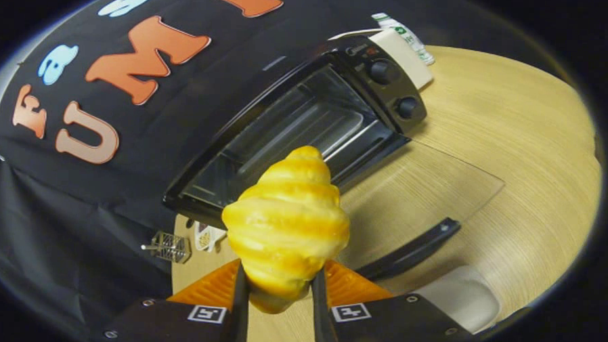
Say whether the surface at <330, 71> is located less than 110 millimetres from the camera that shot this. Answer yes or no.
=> no
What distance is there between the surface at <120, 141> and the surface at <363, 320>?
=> 849 millimetres
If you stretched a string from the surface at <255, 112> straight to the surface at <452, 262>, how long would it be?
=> 260 millimetres
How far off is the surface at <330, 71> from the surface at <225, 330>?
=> 242 millimetres
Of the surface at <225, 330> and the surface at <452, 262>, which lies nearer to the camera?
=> the surface at <225, 330>
